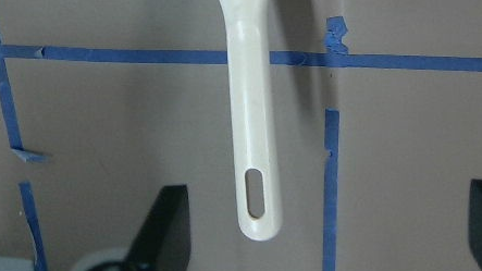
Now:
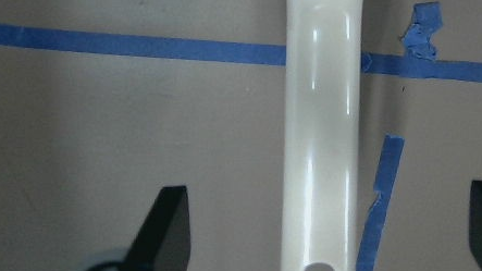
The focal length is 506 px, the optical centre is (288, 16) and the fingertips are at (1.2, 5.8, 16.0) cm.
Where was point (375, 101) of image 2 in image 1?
[314, 85]
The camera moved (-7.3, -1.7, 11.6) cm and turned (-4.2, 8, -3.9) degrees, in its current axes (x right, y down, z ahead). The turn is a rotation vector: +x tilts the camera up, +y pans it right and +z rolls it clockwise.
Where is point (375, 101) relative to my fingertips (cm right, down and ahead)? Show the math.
Match in image 1: (314, 85)
Lens distortion: small
With the camera's turn undone = (314, 85) rotated by (4.2, -8, 3.9) degrees = (240, 47)
Parallax in x = 240 - 375 = -135 px
Pixels from centre = 240 - 288 = -48 px
Depth = (focal length * move right - pixels from centre * move ahead) / parallax = (506 * (-7.3) - (-48) * 11.6) / (-135) = (-3693.8 - (-556.8)) / (-135) = -3137 / (-135) = 23.2 cm
Right of the camera = (x - centre x) * depth / focal length = (375 - 288) * 23.2 / 506 = 4.0 cm
Down from the camera = (y - centre y) * depth / focal length = (101 - 16) * 23.2 / 506 = 3.9 cm
From the fingertips = (right, down, depth) - fingertips = (4.0, 3.9, 23.2) - (1.2, 5.8, 16.0) = (2.8, -1.9, 7.2) cm
Would closing now pinch that exact spot? no
